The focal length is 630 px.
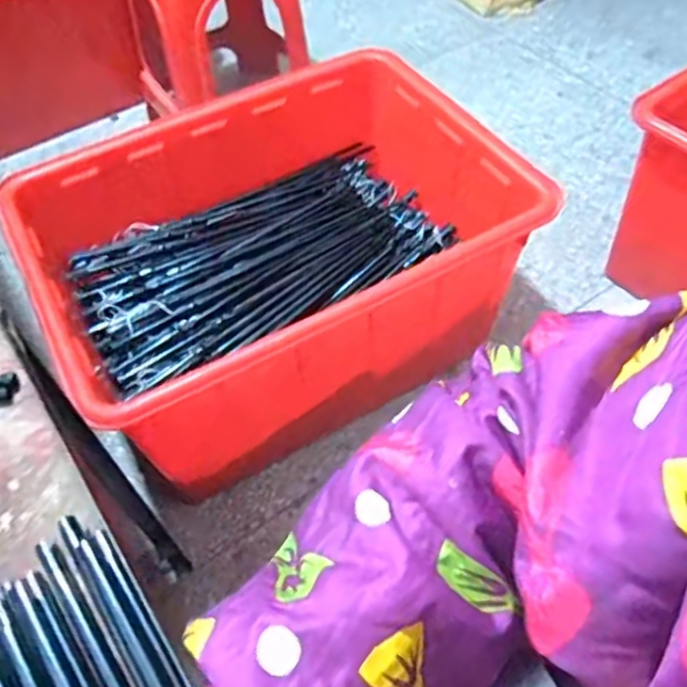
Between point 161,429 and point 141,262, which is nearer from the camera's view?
point 161,429

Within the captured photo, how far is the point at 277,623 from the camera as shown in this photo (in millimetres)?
239

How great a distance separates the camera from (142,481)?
109.7 cm

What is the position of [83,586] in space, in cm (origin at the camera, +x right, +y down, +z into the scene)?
(-15.5, 14.5, 37.2)

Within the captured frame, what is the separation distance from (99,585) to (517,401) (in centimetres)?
26.7

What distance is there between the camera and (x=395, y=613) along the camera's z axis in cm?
24.3

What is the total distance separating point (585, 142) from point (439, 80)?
0.448 m

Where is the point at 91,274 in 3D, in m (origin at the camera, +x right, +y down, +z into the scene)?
(-0.428, -0.117, 1.083)

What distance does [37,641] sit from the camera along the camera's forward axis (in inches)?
13.72

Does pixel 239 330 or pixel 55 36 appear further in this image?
pixel 55 36

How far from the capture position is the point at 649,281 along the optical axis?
1.247 meters

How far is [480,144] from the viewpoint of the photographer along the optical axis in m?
1.023

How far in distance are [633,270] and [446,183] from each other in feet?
1.503

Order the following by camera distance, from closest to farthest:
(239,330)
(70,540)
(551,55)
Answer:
(70,540) → (239,330) → (551,55)

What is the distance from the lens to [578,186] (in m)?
1.496

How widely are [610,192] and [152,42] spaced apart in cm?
110.7

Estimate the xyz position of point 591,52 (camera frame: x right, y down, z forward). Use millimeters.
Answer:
(704, -826, 1830)

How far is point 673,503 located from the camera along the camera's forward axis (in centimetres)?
18.2

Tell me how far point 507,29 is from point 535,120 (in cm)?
46.9

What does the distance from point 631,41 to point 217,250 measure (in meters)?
1.459

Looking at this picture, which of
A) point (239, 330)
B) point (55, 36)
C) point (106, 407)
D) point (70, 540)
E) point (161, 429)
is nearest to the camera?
point (70, 540)

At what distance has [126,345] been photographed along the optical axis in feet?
3.363

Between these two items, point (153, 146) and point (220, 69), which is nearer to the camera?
point (153, 146)
